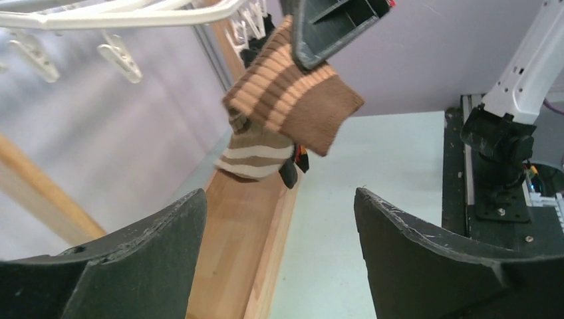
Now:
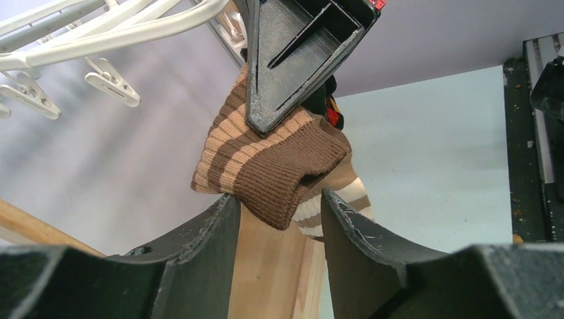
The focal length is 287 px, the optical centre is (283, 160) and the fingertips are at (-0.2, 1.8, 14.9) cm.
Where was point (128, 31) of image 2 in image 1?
[152, 15]
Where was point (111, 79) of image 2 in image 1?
[120, 54]
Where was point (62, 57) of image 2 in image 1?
[84, 25]
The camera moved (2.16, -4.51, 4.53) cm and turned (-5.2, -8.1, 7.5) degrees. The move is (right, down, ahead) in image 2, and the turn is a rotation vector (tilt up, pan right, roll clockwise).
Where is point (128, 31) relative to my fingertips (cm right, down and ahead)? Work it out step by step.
Match in image 1: (152, 15)
Lens distortion: small
Corrected for the turn = (152, 15) rotated by (5.2, 8.1, -7.5) degrees = (175, 6)
Parallax in x = 175 − 128 = 47 px
Pixels from centre = 175 − 283 = -108 px
Depth = (focal length × move right − pixels from centre × move ahead) ÷ parallax = (287 × 2.16 − (-108) × 4.53) ÷ 47 = (619.92 − (-489.24)) ÷ 47 = 1109.16 ÷ 47 = 23.6 cm
Right of the camera ≈ -12.9 cm
Down from the camera ≈ -10.8 cm
From the fingertips = (right, down, depth) − fingertips = (-12.9, -10.8, 23.6) − (-0.2, 1.8, 14.9) = (-12.7, -12.6, 8.7) cm
Between the fingers? no
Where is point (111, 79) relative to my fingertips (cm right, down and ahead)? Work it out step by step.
Match in image 1: (120, 54)
Lens distortion: small
Corrected for the turn = (120, 54) rotated by (5.2, 8.1, -7.5) degrees = (152, 51)
Parallax in x = 152 − 111 = 41 px
Pixels from centre = 152 − 283 = -131 px
Depth = (focal length × move right − pixels from centre × move ahead) ÷ parallax = (287 × 2.16 − (-131) × 4.53) ÷ 41 = (619.92 − (-593.43)) ÷ 41 = 1213.35 ÷ 41 = 29.6 cm
Right of the camera ≈ -18.0 cm
Down from the camera ≈ -8.5 cm
From the fingertips = (right, down, depth) − fingertips = (-18.0, -8.5, 29.6) − (-0.2, 1.8, 14.9) = (-17.8, -10.3, 14.7) cm
Between the fingers? no
